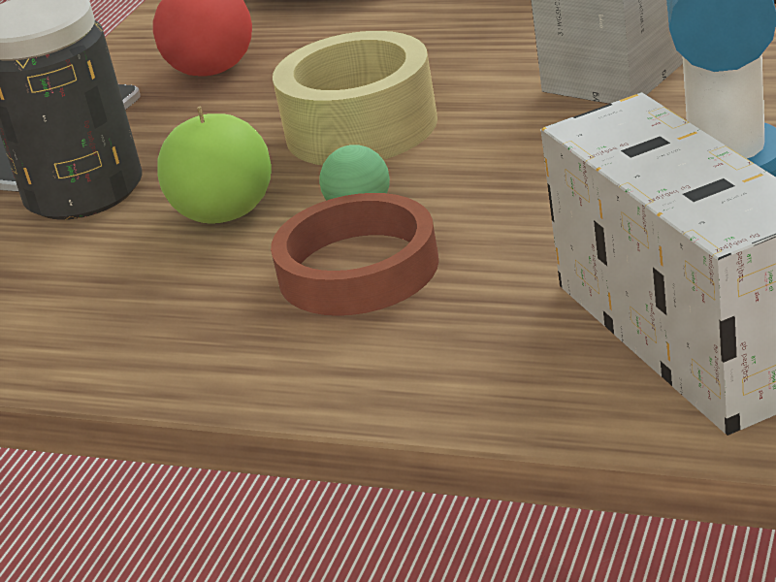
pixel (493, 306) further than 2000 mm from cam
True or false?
False.
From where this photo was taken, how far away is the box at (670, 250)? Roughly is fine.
It's roughly 718 mm from the lens.
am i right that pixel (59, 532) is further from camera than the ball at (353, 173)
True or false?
True.
